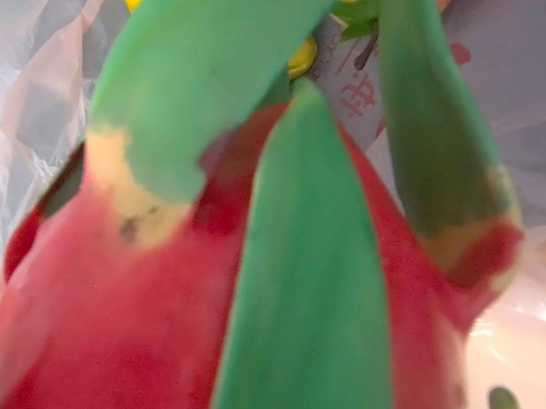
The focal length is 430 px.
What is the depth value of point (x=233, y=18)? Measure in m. 0.072
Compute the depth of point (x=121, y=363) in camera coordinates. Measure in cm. 5.7
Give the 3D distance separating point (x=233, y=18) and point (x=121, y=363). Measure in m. 0.055
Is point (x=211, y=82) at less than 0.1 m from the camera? Yep
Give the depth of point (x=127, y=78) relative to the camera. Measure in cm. 6.8
